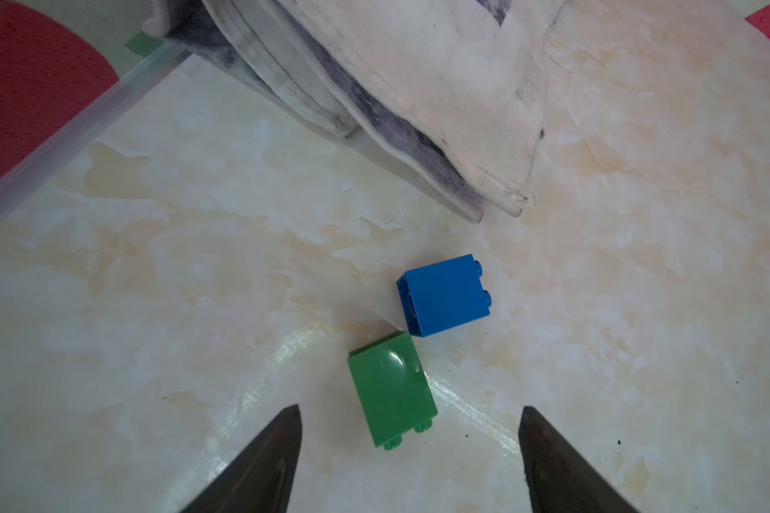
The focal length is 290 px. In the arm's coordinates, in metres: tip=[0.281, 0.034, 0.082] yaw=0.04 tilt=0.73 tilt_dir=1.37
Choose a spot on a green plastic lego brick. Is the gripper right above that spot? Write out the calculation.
Green plastic lego brick: at (392, 396)
Where the gripper would land: (392, 392)
Offset right in the image ≈ 0.000 m
Offset up in the image ≈ -0.002 m
Image right, in the arm's axes = (cos(yaw), sin(yaw)) = (cos(0.04), sin(0.04)) = (0.999, 0.040)
Image up, in the arm's axes = (-sin(yaw), cos(yaw)) = (-0.040, 0.999)
Move = offset right × image right + offset up × image up = 0.000 × (0.999, 0.040) + (-0.002) × (-0.040, 0.999) = (0.000, -0.002) m
Goal = tip + move = (0.281, 0.034) + (0.000, -0.002) = (0.281, 0.032) m
Distance to move = √(0.000² + (-0.002)²) = 0.002 m
Lined up (within 0.02 m)? 0.002 < 0.02, so yes
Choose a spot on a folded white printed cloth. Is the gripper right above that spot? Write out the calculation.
Folded white printed cloth: at (405, 89)
Where the gripper would land: (392, 392)
Offset right in the image ≈ 0.003 m
Offset up in the image ≈ 0.139 m
Image right, in the arm's axes = (cos(yaw), sin(yaw)) = (cos(0.04), sin(0.04)) = (0.999, 0.040)
Image up, in the arm's axes = (-sin(yaw), cos(yaw)) = (-0.040, 0.999)
Move = offset right × image right + offset up × image up = 0.003 × (0.999, 0.040) + 0.139 × (-0.040, 0.999) = (-0.003, 0.139) m
Goal = tip + move = (0.281, 0.034) + (-0.003, 0.139) = (0.278, 0.173) m
Distance to move = √((-0.003)² + 0.139²) = 0.139 m
Lined up (within 0.02 m)? 0.139 ≥ 0.02, so no
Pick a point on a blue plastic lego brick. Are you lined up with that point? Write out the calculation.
Blue plastic lego brick: at (443, 301)
Where the gripper would land: (392, 392)
Offset right in the image ≈ 0.026 m
Offset up in the image ≈ 0.039 m
Image right, in the arm's axes = (cos(yaw), sin(yaw)) = (cos(0.04), sin(0.04)) = (0.999, 0.040)
Image up, in the arm's axes = (-sin(yaw), cos(yaw)) = (-0.040, 0.999)
Move = offset right × image right + offset up × image up = 0.026 × (0.999, 0.040) + 0.039 × (-0.040, 0.999) = (0.024, 0.040) m
Goal = tip + move = (0.281, 0.034) + (0.024, 0.040) = (0.305, 0.074) m
Distance to move = √(0.024² + 0.040²) = 0.047 m
Lined up (within 0.02 m)? 0.047 ≥ 0.02, so no
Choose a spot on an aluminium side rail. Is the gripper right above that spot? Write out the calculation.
Aluminium side rail: at (89, 120)
Where the gripper would land: (392, 392)
Offset right in the image ≈ -0.172 m
Offset up in the image ≈ 0.137 m
Image right, in the arm's axes = (cos(yaw), sin(yaw)) = (cos(0.04), sin(0.04)) = (0.999, 0.040)
Image up, in the arm's axes = (-sin(yaw), cos(yaw)) = (-0.040, 0.999)
Move = offset right × image right + offset up × image up = -0.172 × (0.999, 0.040) + 0.137 × (-0.040, 0.999) = (-0.177, 0.130) m
Goal = tip + move = (0.281, 0.034) + (-0.177, 0.130) = (0.104, 0.164) m
Distance to move = √((-0.177)² + 0.130²) = 0.220 m
Lined up (within 0.02 m)? 0.220 ≥ 0.02, so no
